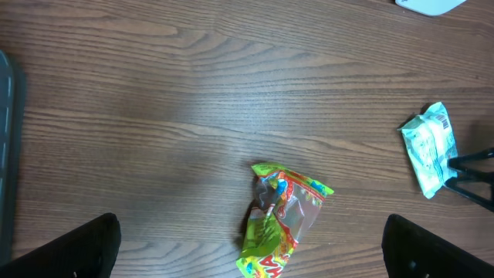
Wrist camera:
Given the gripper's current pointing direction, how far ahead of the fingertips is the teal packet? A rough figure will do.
0.28 m

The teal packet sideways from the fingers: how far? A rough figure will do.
right 0.28 m

